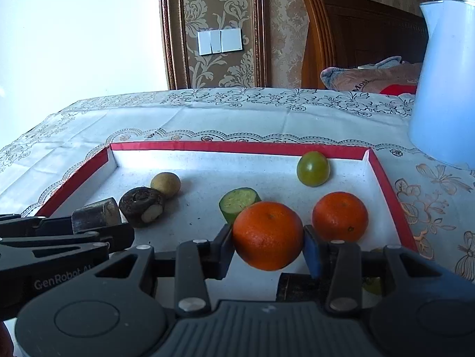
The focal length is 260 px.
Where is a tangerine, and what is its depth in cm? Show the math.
Position in the image: (267, 229)
Opposite edges: (267, 201), (267, 270)
Span in the image = 270 − 201 = 69 px
Real span ≈ 3.5 cm
Distance = focal length × real span / span in the image = 260 × 3.5 / 69 = 13.2 cm
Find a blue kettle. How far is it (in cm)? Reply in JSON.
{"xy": [459, 110], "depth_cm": 26.8}
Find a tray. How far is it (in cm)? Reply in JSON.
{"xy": [210, 168], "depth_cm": 28.7}
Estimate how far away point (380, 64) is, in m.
1.288
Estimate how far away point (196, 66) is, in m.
0.884
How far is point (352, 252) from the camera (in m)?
0.084
